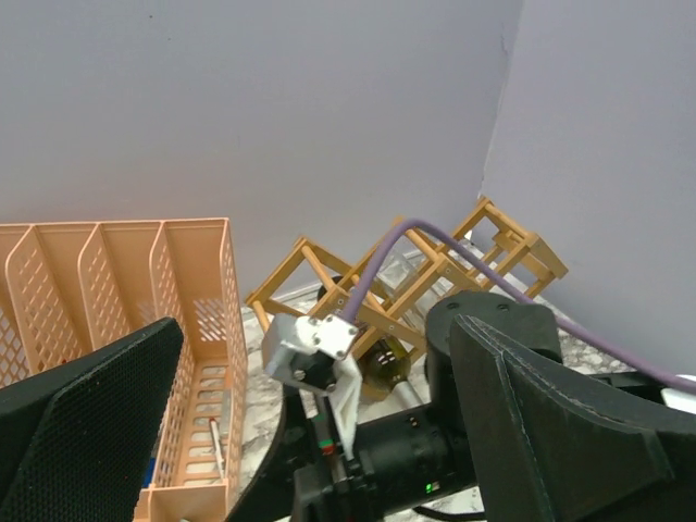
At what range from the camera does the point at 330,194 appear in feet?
2.770

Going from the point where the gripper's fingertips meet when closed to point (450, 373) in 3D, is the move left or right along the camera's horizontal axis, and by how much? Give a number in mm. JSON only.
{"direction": "right", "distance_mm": 65}

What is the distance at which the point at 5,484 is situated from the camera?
0.221 ft

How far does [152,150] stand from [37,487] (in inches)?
25.13

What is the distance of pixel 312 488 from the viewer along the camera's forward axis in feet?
0.775

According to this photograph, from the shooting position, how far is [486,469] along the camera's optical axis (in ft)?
0.384

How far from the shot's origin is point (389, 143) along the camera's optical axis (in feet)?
2.800

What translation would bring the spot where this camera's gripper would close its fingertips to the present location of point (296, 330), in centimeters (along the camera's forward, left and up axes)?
(10.4, 1.7, -1.6)

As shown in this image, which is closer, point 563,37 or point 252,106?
point 252,106

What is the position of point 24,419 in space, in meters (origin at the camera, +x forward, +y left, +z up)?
(0.072, 0.051, -0.025)

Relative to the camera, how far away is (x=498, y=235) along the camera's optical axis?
30.93 inches

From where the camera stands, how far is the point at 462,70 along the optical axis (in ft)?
2.782

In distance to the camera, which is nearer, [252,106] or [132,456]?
[132,456]

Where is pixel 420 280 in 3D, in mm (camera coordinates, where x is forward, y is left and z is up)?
(613, -93, -25)

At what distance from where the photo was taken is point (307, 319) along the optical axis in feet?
0.877

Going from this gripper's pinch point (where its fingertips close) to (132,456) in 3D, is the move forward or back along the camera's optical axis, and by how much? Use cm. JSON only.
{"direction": "back", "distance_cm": 3.8}

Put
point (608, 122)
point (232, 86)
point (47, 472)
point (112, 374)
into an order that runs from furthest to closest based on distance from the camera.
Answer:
point (608, 122) → point (232, 86) → point (112, 374) → point (47, 472)

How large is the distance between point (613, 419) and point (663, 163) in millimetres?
788

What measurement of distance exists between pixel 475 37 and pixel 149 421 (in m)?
0.867

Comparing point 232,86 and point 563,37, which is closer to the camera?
point 232,86

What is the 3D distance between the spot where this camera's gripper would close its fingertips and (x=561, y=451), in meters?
0.084

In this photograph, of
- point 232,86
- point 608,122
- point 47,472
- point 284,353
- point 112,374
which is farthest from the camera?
point 608,122

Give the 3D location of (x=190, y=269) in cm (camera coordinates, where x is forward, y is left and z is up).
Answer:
(64.0, 21.5, -1.1)

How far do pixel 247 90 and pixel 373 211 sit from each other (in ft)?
1.158

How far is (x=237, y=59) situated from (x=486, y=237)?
0.675 metres

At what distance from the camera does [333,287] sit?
555mm

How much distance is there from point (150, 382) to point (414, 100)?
0.795 meters
